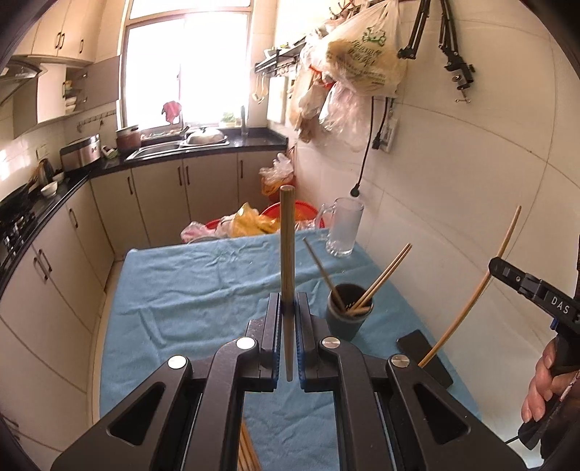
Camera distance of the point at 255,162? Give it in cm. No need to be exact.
The depth is 143 centimeters.

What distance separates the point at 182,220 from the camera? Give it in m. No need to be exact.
It's roughly 1.49 meters from the lens.

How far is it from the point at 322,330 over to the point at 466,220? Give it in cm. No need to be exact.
Straight line: 53 centimeters.

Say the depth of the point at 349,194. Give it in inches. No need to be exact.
It's 34 inches away.

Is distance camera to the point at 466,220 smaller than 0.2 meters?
No.

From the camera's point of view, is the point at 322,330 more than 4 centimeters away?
Yes.

